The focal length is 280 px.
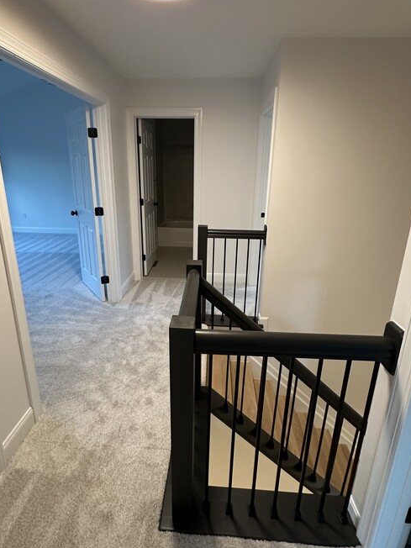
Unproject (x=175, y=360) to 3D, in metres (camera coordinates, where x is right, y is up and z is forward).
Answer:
(-0.10, -0.26, 0.89)

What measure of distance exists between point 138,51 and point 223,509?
3214 mm

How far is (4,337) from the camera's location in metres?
1.38

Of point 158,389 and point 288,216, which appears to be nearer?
point 158,389

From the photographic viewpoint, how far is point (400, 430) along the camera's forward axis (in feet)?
3.02

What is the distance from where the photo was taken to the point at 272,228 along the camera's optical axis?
2528 millimetres

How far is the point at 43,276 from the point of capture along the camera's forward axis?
3786 mm

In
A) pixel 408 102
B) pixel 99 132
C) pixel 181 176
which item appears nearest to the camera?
pixel 408 102

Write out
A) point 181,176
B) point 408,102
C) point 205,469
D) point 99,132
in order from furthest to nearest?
1. point 181,176
2. point 99,132
3. point 408,102
4. point 205,469

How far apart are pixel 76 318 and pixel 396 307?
8.97ft

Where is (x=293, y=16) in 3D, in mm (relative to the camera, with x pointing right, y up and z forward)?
(582, 1715, 1687)

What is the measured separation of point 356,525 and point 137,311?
7.64 ft

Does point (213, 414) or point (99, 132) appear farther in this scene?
point (99, 132)

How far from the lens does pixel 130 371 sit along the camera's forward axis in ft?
7.05

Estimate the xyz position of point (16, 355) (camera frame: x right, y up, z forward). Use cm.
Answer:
(-101, -42, 148)

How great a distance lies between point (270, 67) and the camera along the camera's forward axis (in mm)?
2571

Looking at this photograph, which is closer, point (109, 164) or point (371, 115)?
point (371, 115)

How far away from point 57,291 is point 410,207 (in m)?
3.82

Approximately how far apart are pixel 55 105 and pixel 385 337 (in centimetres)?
680

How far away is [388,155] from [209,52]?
5.90 feet

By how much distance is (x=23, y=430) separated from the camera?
5.20 feet

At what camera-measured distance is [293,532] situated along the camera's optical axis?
1197mm

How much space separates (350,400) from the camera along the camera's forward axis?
3.08 meters
